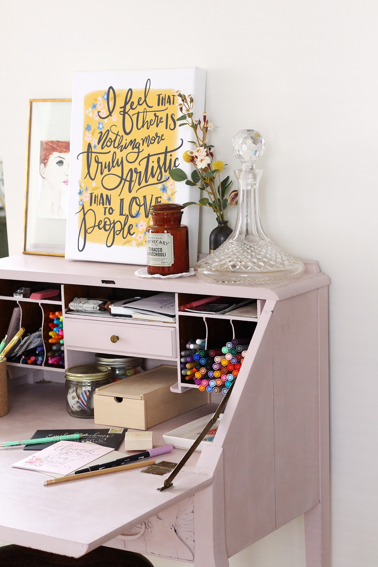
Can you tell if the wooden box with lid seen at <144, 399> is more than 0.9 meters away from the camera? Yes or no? Yes
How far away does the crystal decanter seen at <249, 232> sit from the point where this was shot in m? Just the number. 1.63
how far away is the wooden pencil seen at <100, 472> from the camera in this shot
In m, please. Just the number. 1.45
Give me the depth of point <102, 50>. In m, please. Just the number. 1.86
